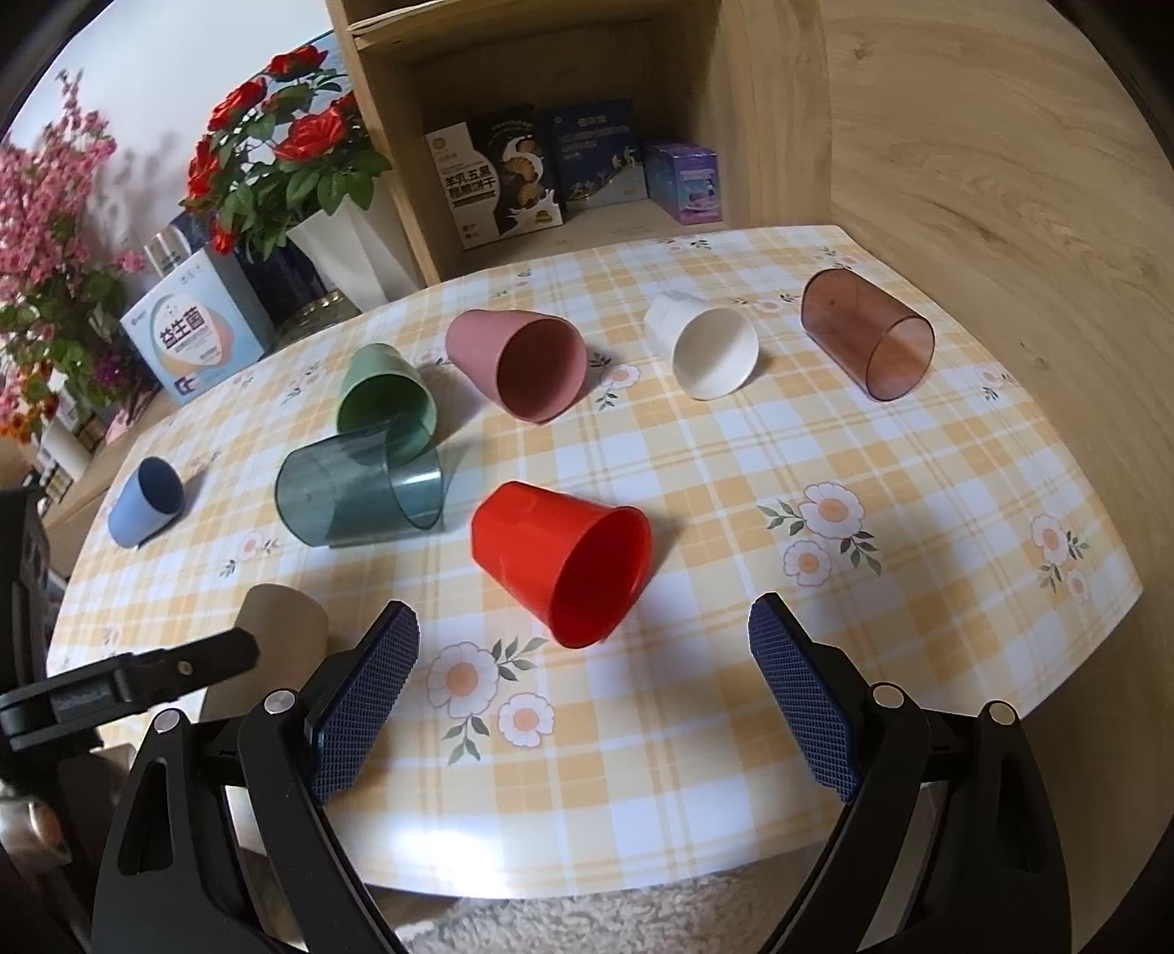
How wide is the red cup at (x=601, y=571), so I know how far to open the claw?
5.4 centimetres
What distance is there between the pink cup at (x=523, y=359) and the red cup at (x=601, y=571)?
18.3 centimetres
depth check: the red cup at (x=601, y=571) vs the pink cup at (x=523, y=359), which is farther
the pink cup
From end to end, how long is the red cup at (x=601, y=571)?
8.3 centimetres
